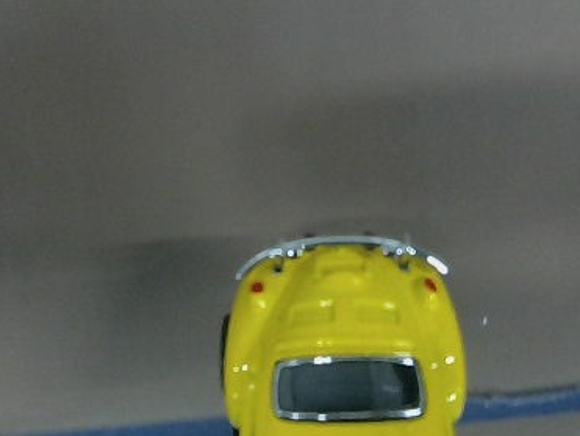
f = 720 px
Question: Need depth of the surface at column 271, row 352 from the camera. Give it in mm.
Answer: The surface at column 271, row 352 sits about 129 millimeters away.

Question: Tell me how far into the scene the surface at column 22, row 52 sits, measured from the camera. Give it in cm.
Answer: 16.5 centimeters or so.

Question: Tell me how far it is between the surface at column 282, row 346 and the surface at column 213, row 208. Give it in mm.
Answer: About 59 millimeters.

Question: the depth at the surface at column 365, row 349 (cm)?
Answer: That's 12.7 centimeters.

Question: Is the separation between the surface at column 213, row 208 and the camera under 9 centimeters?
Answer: no

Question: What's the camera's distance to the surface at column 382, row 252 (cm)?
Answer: Approximately 14.2 centimeters.

